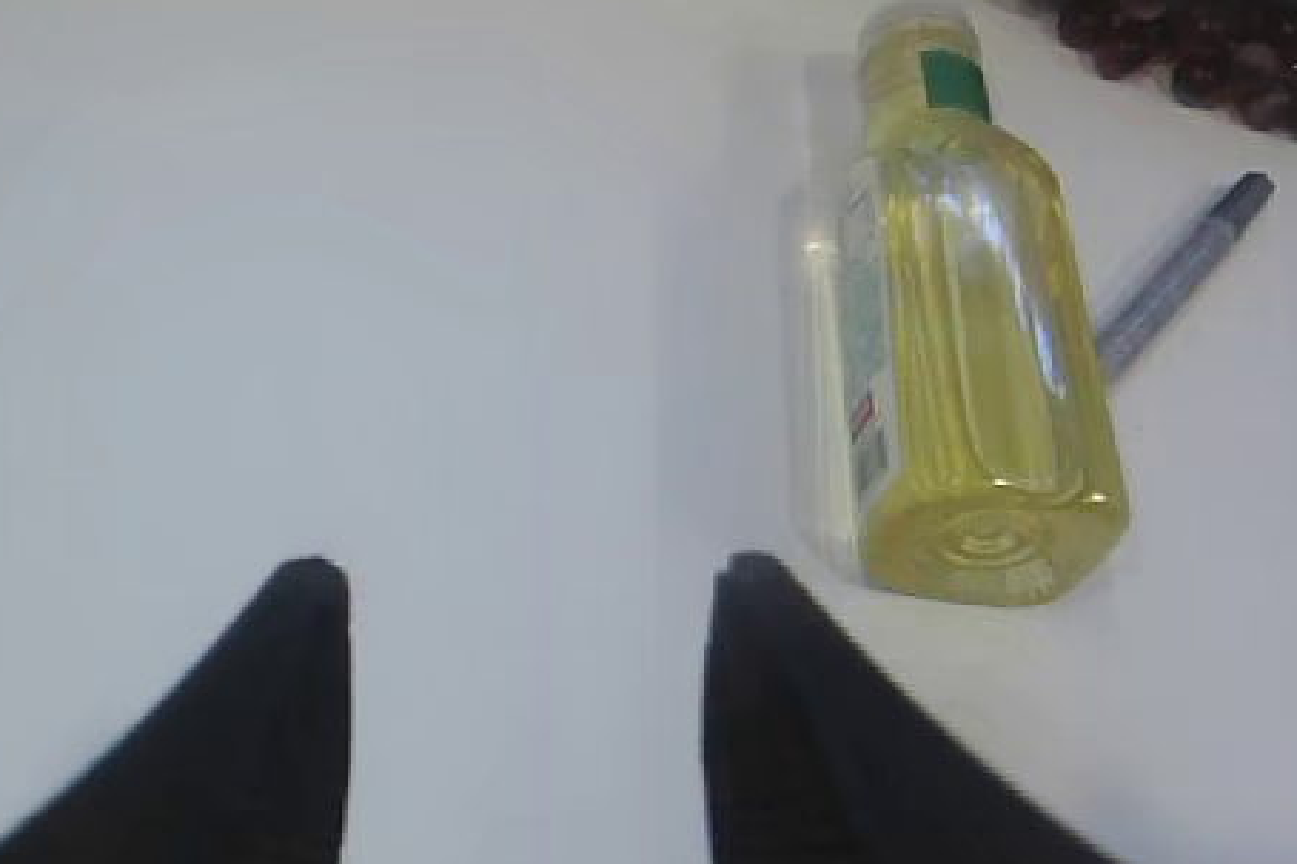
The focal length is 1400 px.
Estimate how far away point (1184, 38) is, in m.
0.524
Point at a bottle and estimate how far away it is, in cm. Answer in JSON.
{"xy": [990, 486], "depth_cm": 35.0}
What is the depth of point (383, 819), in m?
0.338
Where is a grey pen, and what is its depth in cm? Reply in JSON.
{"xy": [1121, 337], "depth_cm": 45.0}
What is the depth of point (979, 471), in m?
0.353
